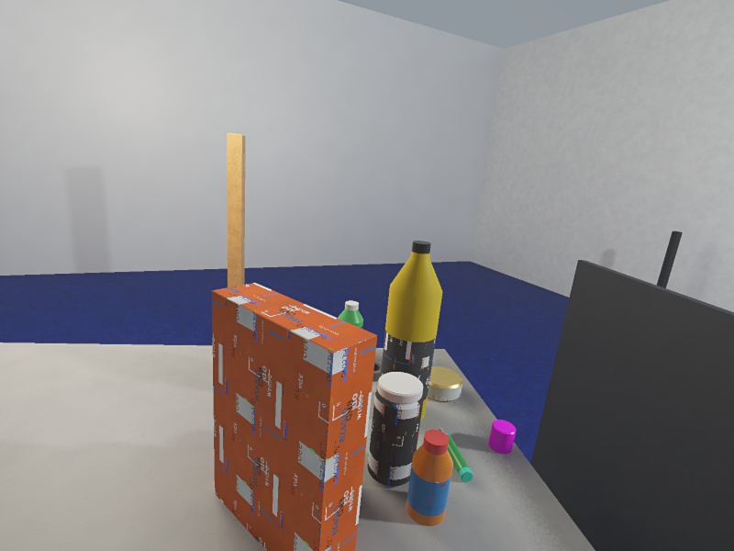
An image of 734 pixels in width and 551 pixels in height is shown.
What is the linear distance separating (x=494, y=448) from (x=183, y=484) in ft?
1.512

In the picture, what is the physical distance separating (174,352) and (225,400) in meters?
0.479

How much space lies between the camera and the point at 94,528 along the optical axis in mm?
452

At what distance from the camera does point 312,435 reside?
0.356m

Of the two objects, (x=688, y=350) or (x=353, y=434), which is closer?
(x=353, y=434)

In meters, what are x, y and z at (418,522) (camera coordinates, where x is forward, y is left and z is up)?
(0.496, -0.065, -0.308)

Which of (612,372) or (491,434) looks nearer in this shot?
(491,434)

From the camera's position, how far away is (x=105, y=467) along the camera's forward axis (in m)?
0.537

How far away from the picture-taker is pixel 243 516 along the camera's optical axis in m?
0.467

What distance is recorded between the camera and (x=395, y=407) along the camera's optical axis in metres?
0.514

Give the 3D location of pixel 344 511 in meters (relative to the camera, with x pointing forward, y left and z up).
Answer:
(0.392, 0.022, -0.231)

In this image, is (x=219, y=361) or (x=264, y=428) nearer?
(x=264, y=428)

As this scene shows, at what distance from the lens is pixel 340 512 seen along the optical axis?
38.7cm

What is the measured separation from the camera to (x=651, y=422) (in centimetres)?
77.4

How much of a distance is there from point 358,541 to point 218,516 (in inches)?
6.71

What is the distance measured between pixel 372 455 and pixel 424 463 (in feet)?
0.308

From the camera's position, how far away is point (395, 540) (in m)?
0.471

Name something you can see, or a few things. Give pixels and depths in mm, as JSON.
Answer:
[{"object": "marker", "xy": [459, 461], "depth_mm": 586}, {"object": "cylinder", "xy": [502, 436], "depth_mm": 627}, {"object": "jar", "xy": [394, 428], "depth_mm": 520}, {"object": "box", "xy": [289, 418], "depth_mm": 376}]
